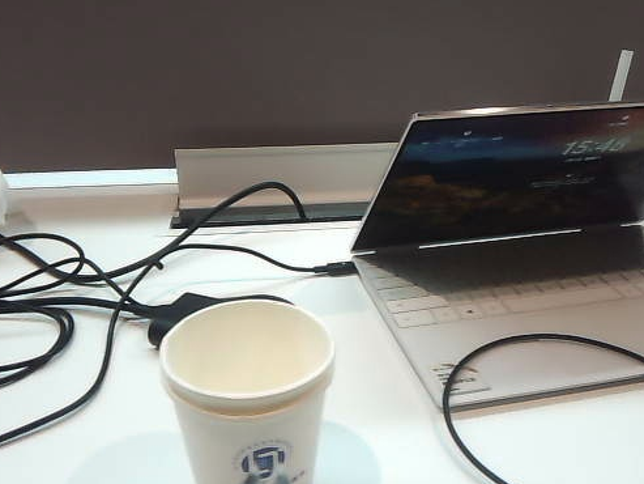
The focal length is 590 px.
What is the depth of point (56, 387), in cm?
37.5
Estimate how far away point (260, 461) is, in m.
0.241
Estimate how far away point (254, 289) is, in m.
0.484
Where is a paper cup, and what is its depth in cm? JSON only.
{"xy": [251, 400], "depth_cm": 22.3}
